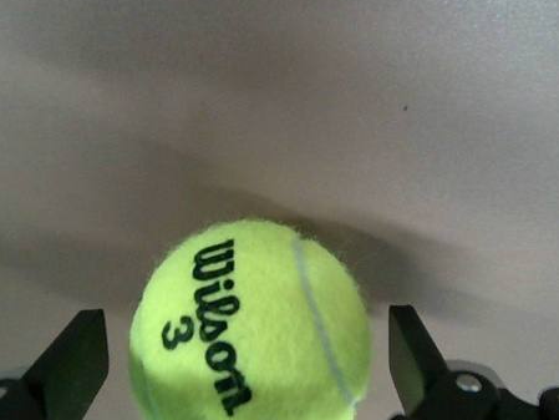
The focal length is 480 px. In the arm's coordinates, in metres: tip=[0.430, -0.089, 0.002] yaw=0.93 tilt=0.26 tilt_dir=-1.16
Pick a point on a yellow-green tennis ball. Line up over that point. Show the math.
Yellow-green tennis ball: pixel (250, 340)
Spot straight below the gripper: (253, 311)
Error right in the image ≈ 0.010 m
Error up in the image ≈ 0.034 m, after correcting for the viewing angle (in raw pixels, the point is below the landing spot)
Image right, in the arm's axes = (cos(yaw), sin(yaw)) = (cos(0.93), sin(0.93)) = (0.598, 0.802)
Image up, in the arm's axes = (-sin(yaw), cos(yaw)) = (-0.802, 0.598)
Move = error right × image right + error up × image up = 0.010 × (0.598, 0.802) + 0.034 × (-0.802, 0.598) = (-0.021, 0.028) m
New position = tip + move = (0.430, -0.089) + (-0.021, 0.028) = (0.409, -0.061) m
Distance to move = √((-0.021)² + 0.028²) = 0.035 m
Lined up before moving (within 0.02 m)? 0.035 ≥ 0.02, so no
